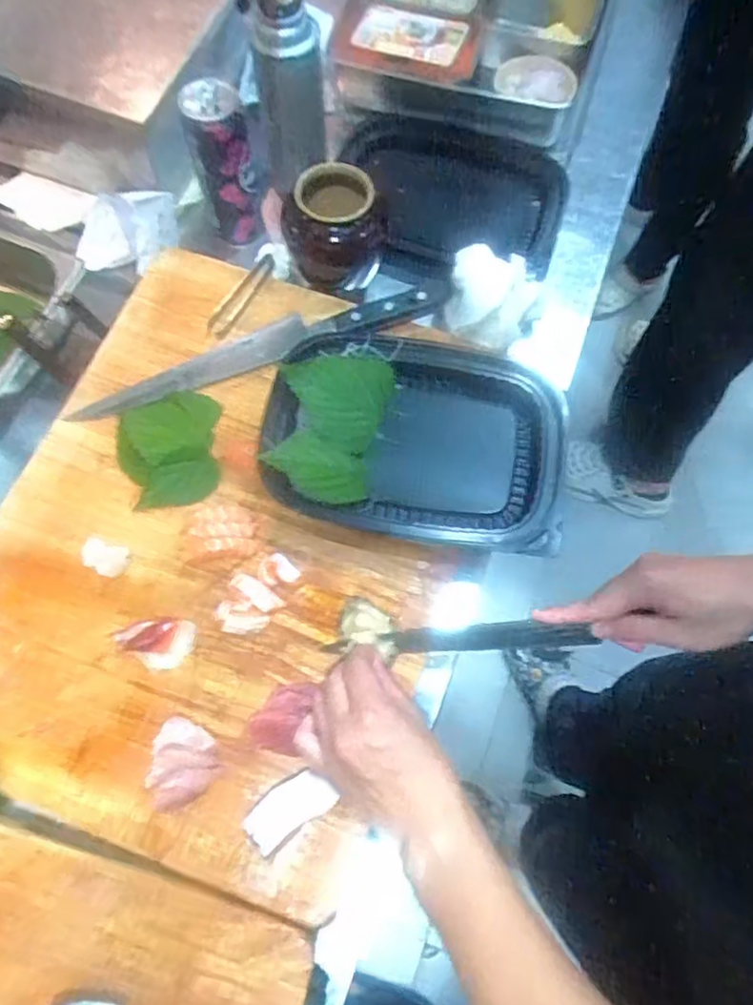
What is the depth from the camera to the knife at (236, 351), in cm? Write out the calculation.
Edge pixels: (65, 417), (448, 293)
Physical span parallel to the image plane ≈ 36.9 cm
Span in pixels = sqrt((448 - 65)^2 + (417 - 293)^2) = 403 px
Focal length ≈ 630 px
Depth = focal length * physical span / span in pixels = 630 * 36.9 / 403 = 57.7 cm
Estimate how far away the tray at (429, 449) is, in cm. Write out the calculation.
Edge pixels: (263, 416), (565, 459)
Physical span parallel to the image plane ≈ 26.4 cm
Span in pixels = sqrt((565 - 263)^2 + (459 - 416)^2) = 305 px
Depth = focal length * physical span / span in pixels = 630 * 26.4 / 305 = 54.5 cm
